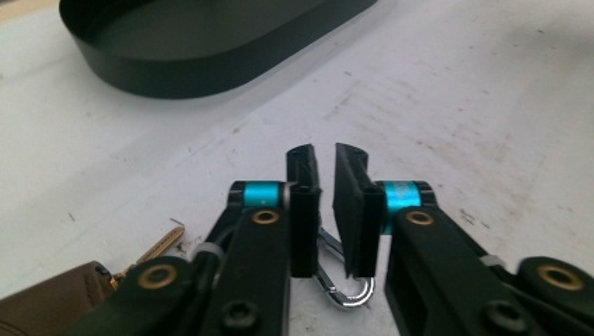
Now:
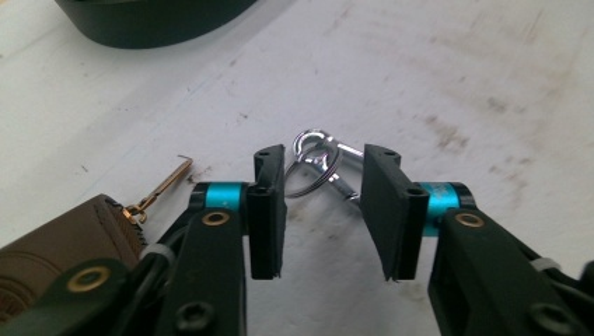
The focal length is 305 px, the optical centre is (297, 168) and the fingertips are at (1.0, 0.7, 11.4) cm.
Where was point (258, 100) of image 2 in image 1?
[255, 174]
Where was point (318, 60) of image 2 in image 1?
[316, 143]
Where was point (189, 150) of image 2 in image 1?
[183, 215]
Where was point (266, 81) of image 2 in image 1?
[266, 156]
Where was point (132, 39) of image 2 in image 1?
[142, 88]
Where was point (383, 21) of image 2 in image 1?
[378, 116]
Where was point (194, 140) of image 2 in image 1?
[188, 205]
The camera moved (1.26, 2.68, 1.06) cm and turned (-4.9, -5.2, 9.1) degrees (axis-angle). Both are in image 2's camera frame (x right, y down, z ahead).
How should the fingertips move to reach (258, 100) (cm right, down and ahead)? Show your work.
Same point in image 1: (255, 174)
Lens distortion: small
Without the rotation = (255, 174) rotated by (4.9, 5.2, -9.1) degrees = (282, 152)
Parallax in y = 152 - 100 = 52 px
Pixels from centre = 152 - 168 = -16 px
Depth = (focal length × move down - pixels from centre × move ahead) / parallax = (305 × 2.68 - (-16) × 1.06) / 52 = (817.4 - (-16.96)) / 52 = 834.36 / 52 = 16.0 cm
Right of the camera = (x - centre x) × depth / focal length = (258 - 297) × 16.0 / 305 = -2.0 cm
Down from the camera = (y - centre y) × depth / focal length = (100 - 168) × 16.0 / 305 = -3.6 cm
Offset = (right, down, depth) - fingertips = (-2.0, -3.6, 16.0) - (1.0, 0.7, 11.4) = (-3.0, -4.3, 4.6) cm
Between the fingers? no
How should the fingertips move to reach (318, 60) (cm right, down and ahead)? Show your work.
Same point in image 1: (316, 143)
Lens distortion: small
Without the rotation = (316, 143) rotated by (4.9, 5.2, -9.1) degrees = (338, 111)
Parallax in y = 111 - 60 = 51 px
Pixels from centre = 111 - 168 = -57 px
Depth = (focal length × move down - pixels from centre × move ahead) / parallax = (305 × 2.68 - (-57) × 1.06) / 51 = (817.4 - (-60.42)) / 51 = 877.82 / 51 = 17.2 cm
Right of the camera = (x - centre x) × depth / focal length = (318 - 297) × 17.2 / 305 = 1.2 cm
Down from the camera = (y - centre y) × depth / focal length = (60 - 168) × 17.2 / 305 = -6.1 cm
Offset = (right, down, depth) - fingertips = (1.2, -6.1, 17.2) - (1.0, 0.7, 11.4) = (0.2, -6.8, 5.8) cm
Between the fingers? no
